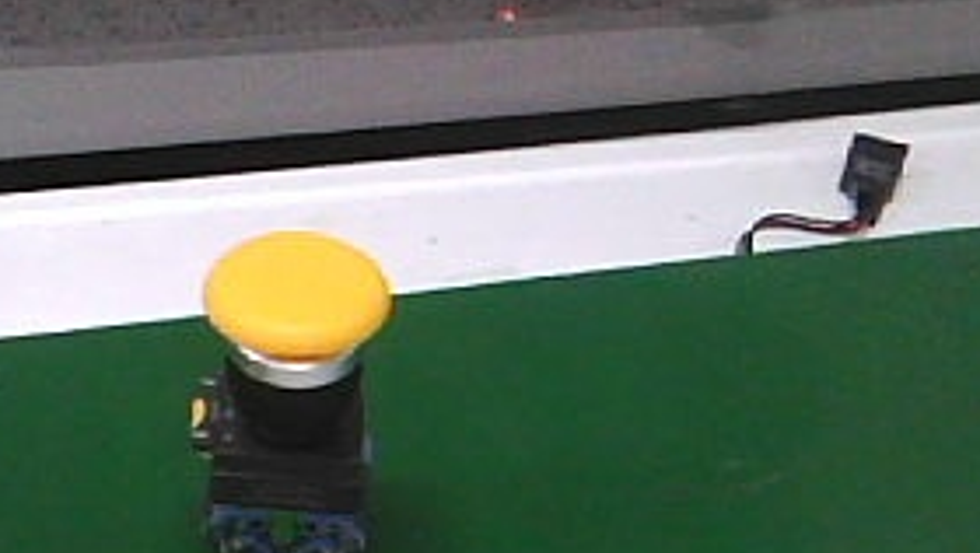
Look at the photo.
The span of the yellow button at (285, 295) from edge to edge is thirty-six millimetres.
